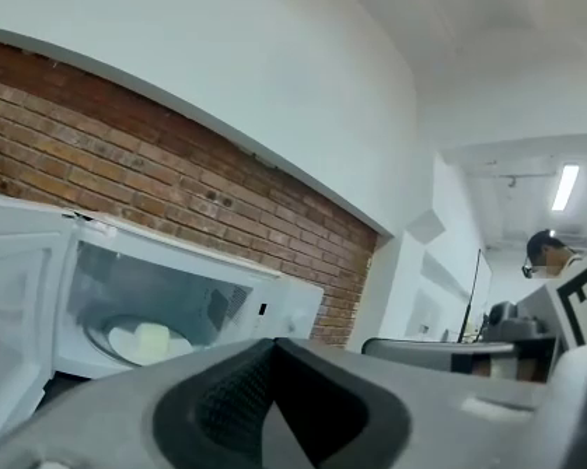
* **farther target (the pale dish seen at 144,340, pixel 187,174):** pixel 187,174
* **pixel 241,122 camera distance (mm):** 692
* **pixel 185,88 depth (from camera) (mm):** 564
